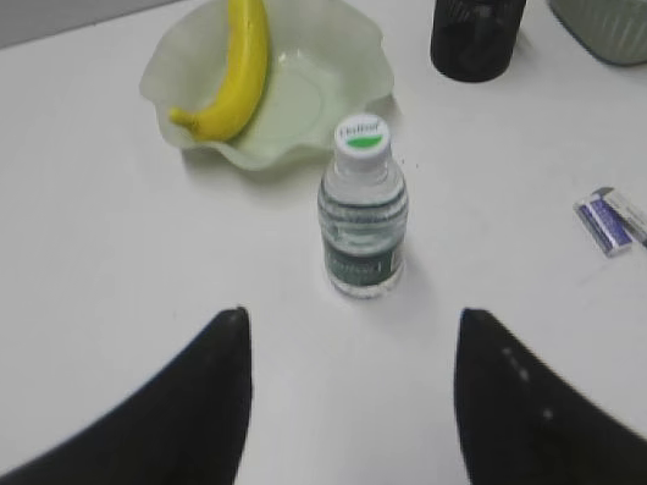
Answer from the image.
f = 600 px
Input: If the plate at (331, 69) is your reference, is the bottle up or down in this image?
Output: down
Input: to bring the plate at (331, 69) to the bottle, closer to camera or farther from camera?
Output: closer
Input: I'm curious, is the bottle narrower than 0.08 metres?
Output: yep
